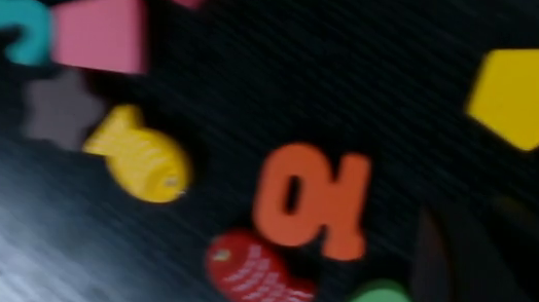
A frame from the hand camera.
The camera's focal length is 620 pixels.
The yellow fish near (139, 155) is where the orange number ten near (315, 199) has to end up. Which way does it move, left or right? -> left
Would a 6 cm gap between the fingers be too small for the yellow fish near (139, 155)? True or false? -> False.
